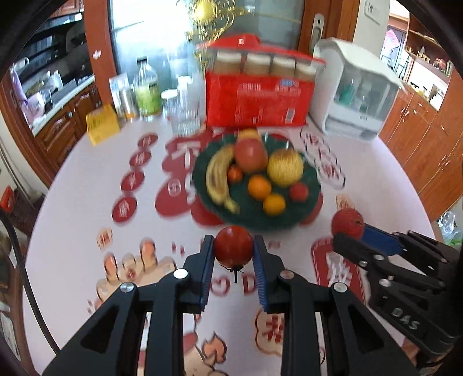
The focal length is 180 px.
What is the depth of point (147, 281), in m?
0.214
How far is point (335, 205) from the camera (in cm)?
30.7
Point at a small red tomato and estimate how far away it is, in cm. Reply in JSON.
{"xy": [233, 245], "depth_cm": 10.3}
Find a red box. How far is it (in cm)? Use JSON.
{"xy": [257, 101], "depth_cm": 36.5}
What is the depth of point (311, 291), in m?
0.061
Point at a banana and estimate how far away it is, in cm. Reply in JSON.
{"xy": [218, 179], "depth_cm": 27.9}
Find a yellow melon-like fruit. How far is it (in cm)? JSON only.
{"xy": [285, 167], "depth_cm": 28.0}
